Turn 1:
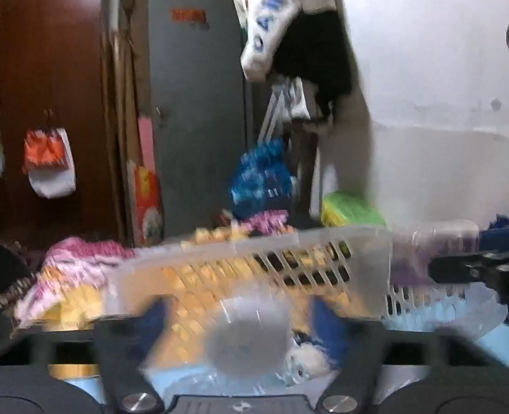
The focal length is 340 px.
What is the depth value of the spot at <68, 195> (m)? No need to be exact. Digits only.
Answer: 2.1
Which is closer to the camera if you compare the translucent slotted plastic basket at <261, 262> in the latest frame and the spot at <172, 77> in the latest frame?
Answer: translucent slotted plastic basket at <261, 262> in the latest frame
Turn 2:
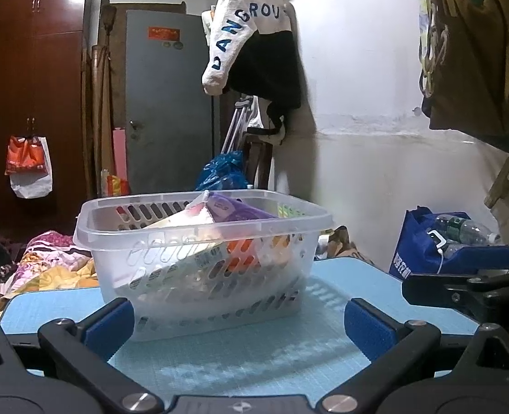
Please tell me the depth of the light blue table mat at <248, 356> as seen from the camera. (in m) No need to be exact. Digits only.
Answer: 0.3
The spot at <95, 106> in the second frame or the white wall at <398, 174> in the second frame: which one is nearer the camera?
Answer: white wall at <398, 174> in the second frame
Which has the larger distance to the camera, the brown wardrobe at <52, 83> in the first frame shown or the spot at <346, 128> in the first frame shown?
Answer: brown wardrobe at <52, 83> in the first frame shown
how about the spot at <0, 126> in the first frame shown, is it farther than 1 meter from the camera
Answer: yes
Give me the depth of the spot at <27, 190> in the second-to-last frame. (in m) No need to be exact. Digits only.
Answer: 1.9
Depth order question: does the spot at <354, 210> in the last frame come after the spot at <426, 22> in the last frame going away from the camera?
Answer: yes
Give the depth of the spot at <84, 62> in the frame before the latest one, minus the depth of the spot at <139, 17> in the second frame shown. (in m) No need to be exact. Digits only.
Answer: -0.5
